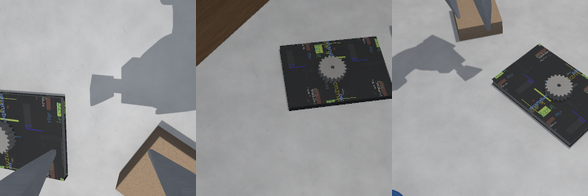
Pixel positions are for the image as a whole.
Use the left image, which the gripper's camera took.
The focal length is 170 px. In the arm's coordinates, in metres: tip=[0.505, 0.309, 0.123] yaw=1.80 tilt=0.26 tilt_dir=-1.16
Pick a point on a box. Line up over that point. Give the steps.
Box: pixel (146, 179)
Spot straight below the gripper: (117, 121)
Offset right in the picture ~ 0.045 m
Offset up in the picture ~ -0.062 m
Picture right, in the arm's axes = (cos(yaw), sin(yaw)) = (cos(1.80), sin(1.80)) = (-0.227, 0.974)
Picture up, in the arm's axes = (-sin(yaw), cos(yaw)) = (-0.974, -0.227)
Move = offset right * picture right + offset up * picture up = 0.045 * (-0.227, 0.974) + (-0.062) * (-0.974, -0.227) = (0.050, 0.058) m
New position = tip + move = (0.505, 0.309) + (0.050, 0.058) = (0.555, 0.367) m
Length of the move = sqrt(0.050**2 + 0.058**2) = 0.077 m
Lined up already (within 0.02 m)? 0.077 >= 0.02, so no
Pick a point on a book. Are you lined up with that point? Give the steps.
Book: pixel (27, 123)
Spot straight below the gripper: (117, 121)
Offset right in the picture ~ -0.143 m
Offset up in the picture ~ -0.012 m
Picture right, in the arm's axes = (cos(yaw), sin(yaw)) = (cos(1.80), sin(1.80)) = (-0.227, 0.974)
Picture up, in the arm's axes = (-sin(yaw), cos(yaw)) = (-0.974, -0.227)
Move = offset right * picture right + offset up * picture up = -0.143 * (-0.227, 0.974) + (-0.012) * (-0.974, -0.227) = (0.044, -0.137) m
New position = tip + move = (0.505, 0.309) + (0.044, -0.137) = (0.549, 0.172) m
Length of the move = sqrt(0.044**2 + (-0.137)**2) = 0.144 m
Lined up (within 0.02 m)? 0.144 >= 0.02, so no
